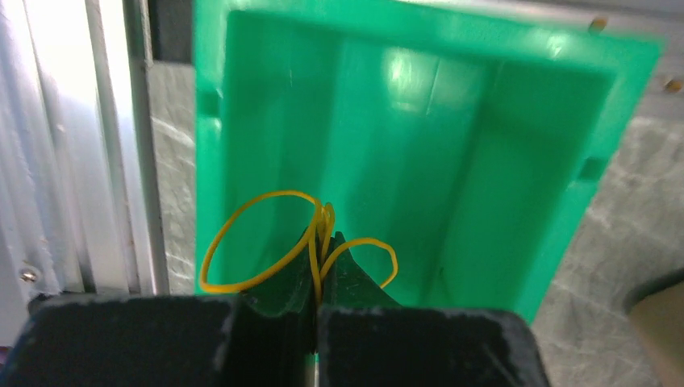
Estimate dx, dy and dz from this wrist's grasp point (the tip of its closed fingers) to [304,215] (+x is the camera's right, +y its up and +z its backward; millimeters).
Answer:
(-14, 6, -45)

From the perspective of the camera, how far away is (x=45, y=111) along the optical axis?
179 mm

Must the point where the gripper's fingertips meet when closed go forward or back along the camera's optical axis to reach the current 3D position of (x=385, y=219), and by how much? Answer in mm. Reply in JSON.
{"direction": "forward", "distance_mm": 44}

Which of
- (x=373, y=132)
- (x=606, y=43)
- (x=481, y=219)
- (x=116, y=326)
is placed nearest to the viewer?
(x=116, y=326)

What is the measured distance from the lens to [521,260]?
117mm

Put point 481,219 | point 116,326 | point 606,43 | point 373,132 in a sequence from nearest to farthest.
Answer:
point 116,326 → point 606,43 → point 481,219 → point 373,132

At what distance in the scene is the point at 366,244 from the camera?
0.20 m

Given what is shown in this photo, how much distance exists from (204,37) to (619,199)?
213mm

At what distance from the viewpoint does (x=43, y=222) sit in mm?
203

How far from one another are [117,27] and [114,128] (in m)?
0.05

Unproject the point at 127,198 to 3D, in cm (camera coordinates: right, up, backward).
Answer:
(-12.2, -0.2, -19.7)

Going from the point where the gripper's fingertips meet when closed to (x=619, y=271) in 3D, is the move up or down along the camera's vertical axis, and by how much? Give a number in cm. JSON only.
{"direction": "down", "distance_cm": 2.7}

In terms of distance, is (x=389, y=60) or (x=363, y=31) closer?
(x=363, y=31)

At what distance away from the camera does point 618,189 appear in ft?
0.60

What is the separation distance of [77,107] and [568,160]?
21.9 centimetres

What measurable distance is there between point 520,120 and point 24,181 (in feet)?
0.84

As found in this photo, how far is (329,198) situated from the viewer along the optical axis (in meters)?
0.19

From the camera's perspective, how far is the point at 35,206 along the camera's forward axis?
0.653 feet

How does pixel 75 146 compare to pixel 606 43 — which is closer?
pixel 606 43

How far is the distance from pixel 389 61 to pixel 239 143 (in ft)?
0.29

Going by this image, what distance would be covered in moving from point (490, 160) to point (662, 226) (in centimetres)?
11.9

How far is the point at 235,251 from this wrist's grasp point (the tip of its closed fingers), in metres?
0.04

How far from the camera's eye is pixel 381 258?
20.4 cm

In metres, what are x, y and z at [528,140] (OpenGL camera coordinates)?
(0.069, 0.020, -0.127)

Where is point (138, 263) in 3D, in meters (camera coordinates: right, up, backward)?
(-0.125, -0.042, -0.214)

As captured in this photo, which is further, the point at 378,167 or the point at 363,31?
the point at 378,167

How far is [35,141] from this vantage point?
0.605 ft
